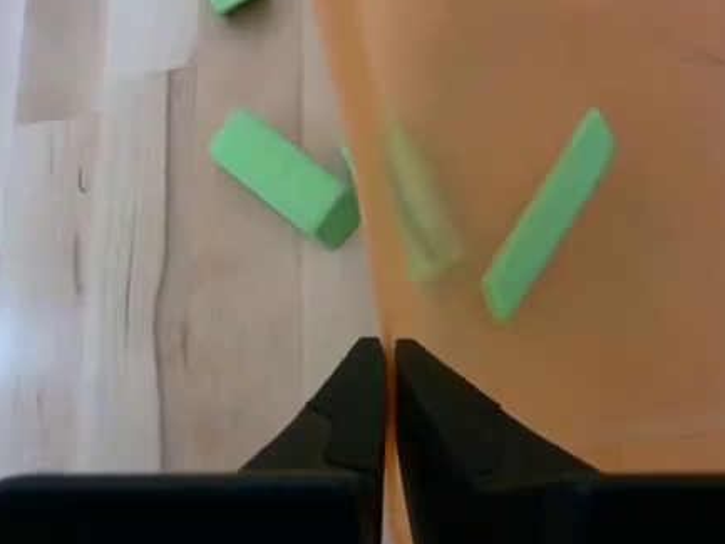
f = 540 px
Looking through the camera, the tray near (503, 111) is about 17 cm away.
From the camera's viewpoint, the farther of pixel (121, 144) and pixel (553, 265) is pixel (121, 144).
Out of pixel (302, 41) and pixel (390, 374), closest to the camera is pixel (390, 374).
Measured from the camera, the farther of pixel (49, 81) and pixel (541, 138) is pixel (49, 81).
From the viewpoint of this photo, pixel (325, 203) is 18 cm away.
